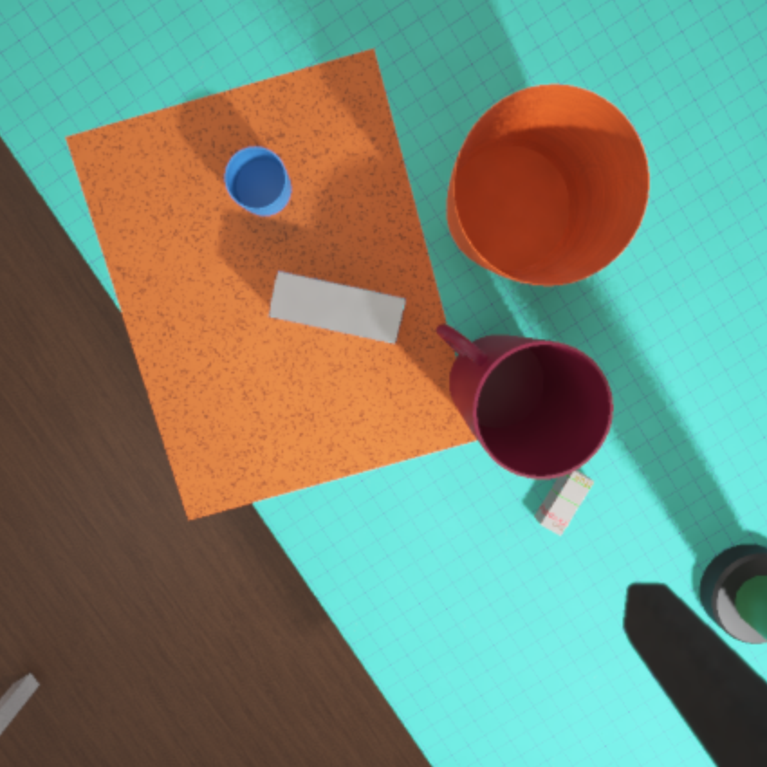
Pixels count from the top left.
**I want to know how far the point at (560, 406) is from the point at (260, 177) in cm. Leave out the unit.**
32.5

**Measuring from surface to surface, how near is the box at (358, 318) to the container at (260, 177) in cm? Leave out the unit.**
5.1

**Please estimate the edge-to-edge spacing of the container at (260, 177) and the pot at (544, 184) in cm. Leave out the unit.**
13.0

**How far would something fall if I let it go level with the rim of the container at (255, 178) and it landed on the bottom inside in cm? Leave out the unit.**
3.3

